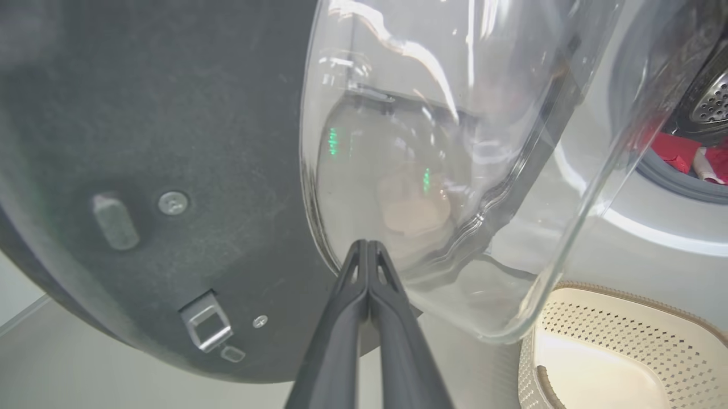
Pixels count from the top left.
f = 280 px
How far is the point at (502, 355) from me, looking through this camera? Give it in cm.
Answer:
About 46.5 cm.
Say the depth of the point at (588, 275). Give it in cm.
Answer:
About 45.1 cm.
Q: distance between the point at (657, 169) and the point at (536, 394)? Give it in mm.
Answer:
About 333 mm.
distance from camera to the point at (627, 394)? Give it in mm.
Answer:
About 402 mm.
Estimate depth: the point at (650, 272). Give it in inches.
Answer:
About 15.6 in.
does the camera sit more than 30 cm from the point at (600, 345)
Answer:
Yep.
